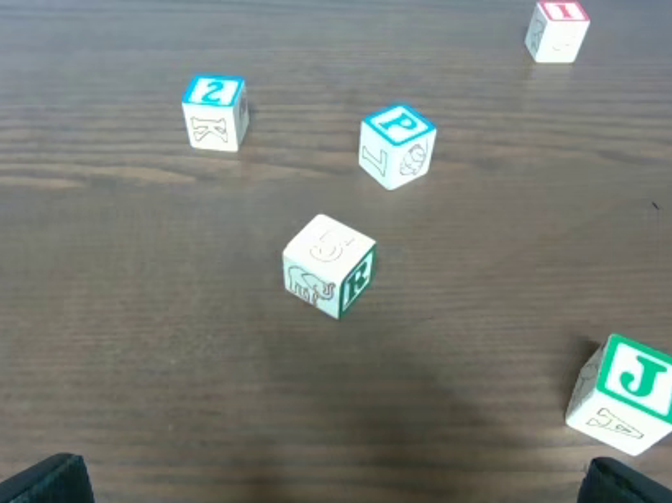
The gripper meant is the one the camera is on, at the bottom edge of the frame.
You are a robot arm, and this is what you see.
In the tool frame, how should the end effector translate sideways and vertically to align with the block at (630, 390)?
right 11.0 centimeters and down 4.4 centimeters
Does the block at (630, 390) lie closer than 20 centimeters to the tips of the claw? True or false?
true
